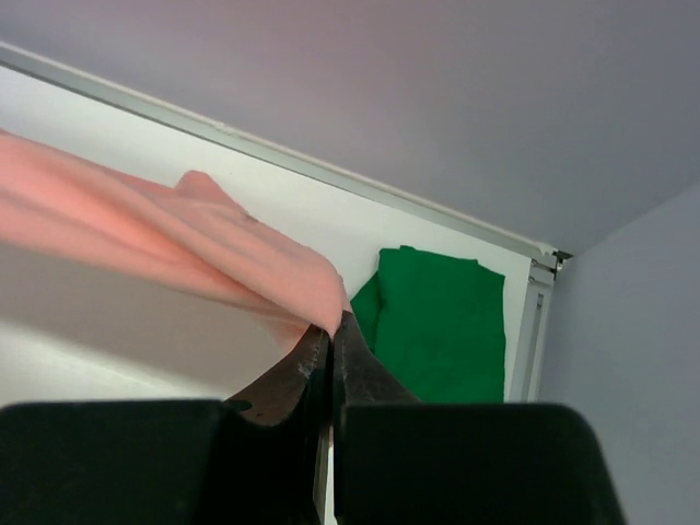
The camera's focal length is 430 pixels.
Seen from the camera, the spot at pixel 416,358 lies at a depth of 20.2 in.
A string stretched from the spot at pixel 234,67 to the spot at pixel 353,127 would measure 6.2 in.
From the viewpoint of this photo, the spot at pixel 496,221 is 24.7 in away.
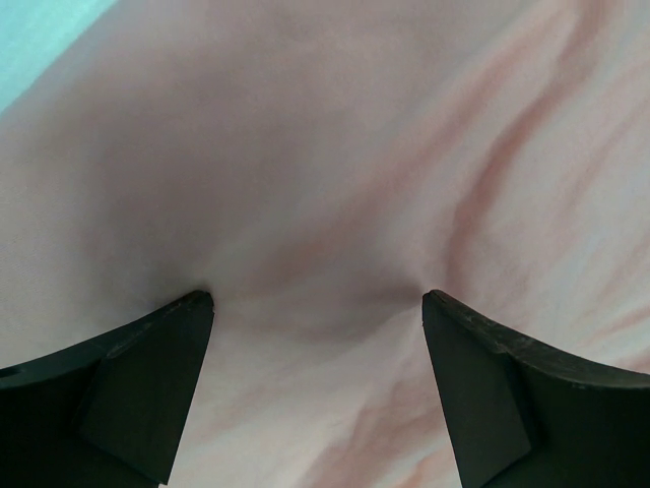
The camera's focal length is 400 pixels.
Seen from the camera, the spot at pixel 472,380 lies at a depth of 3.8 in.
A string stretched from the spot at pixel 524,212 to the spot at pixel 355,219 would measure 2.5 in.
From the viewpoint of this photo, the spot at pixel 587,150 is 5.2 in away.
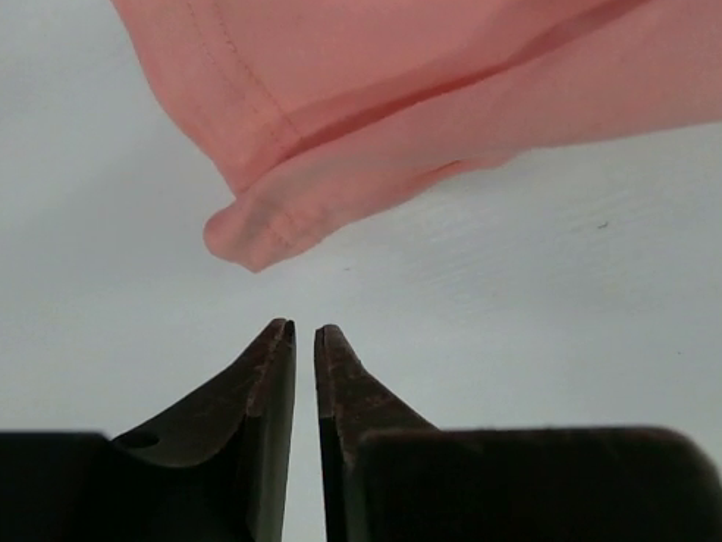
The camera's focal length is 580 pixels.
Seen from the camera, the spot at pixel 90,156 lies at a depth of 7.3 in.
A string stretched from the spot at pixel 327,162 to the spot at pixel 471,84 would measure 1.6 in.
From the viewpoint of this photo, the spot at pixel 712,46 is 4.6 in away.
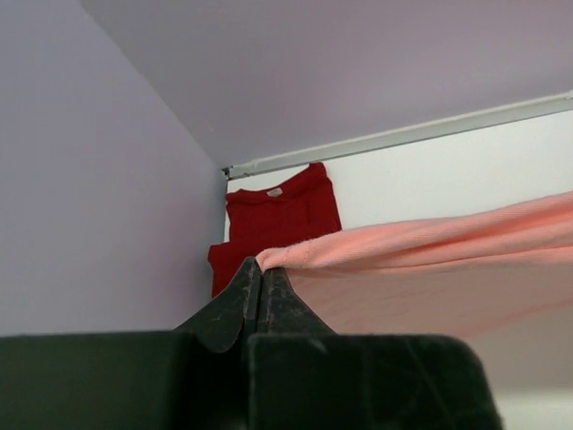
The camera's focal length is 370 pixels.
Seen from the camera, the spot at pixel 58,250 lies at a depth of 14.1 in.
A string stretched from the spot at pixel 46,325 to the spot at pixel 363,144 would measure 21.4 in.
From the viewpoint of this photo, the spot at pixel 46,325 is 13.0 in away.
